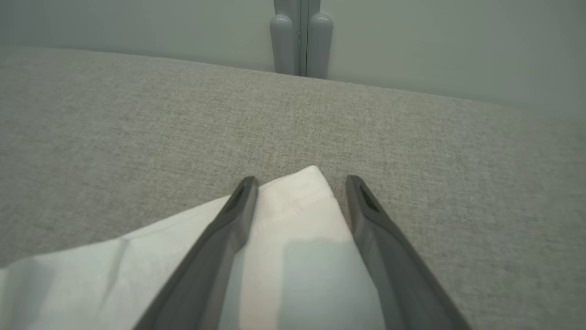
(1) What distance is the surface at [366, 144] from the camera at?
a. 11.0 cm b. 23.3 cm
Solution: a
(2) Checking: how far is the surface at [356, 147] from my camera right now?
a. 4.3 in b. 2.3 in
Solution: a
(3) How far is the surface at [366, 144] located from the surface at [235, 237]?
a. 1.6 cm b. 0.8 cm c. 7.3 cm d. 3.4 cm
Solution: c
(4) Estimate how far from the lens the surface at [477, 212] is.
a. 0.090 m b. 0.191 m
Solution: a
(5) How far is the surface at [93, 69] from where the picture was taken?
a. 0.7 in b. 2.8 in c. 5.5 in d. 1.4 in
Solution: c
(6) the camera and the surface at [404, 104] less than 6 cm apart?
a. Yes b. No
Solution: b
